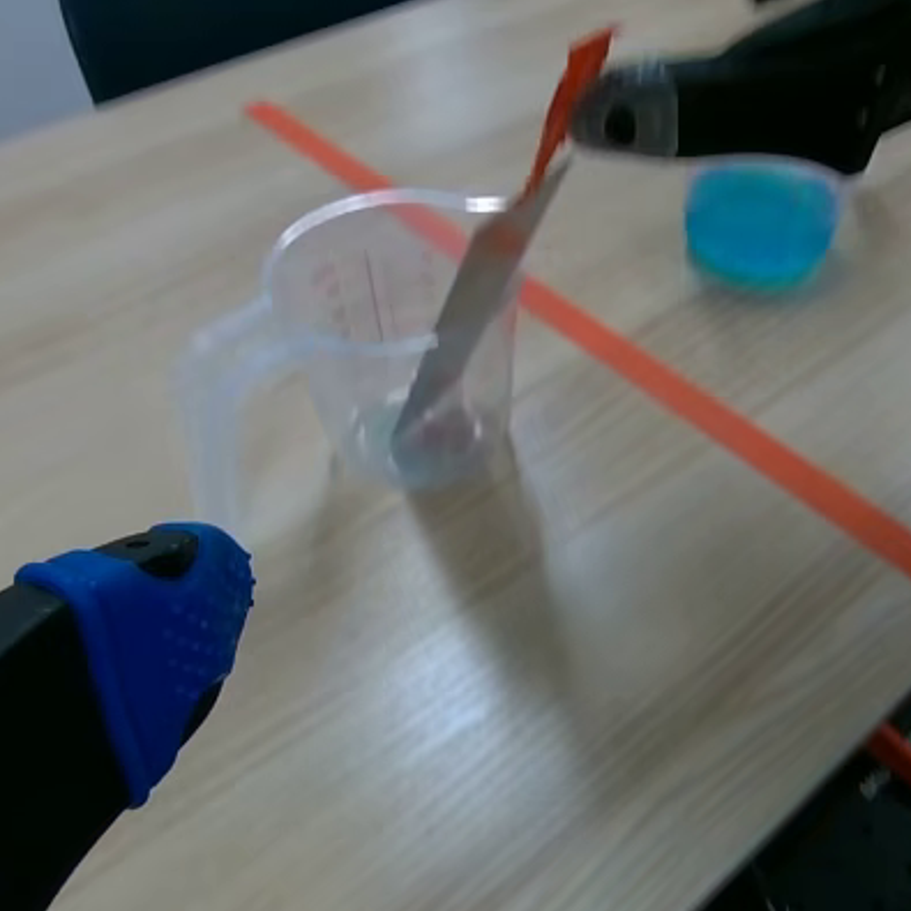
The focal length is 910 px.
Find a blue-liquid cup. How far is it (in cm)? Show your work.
Pixel: (764, 217)
Edge pixels: (686, 223), (838, 223)
Size in the image = 838 − 686 = 152 px
Real size ≈ 7.3 cm
Distance = focal length × real size ÷ size in the image = 910 × 7.3 ÷ 152 = 43.7 cm
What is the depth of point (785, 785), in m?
0.286
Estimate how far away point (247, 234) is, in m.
0.491
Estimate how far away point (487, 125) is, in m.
0.565
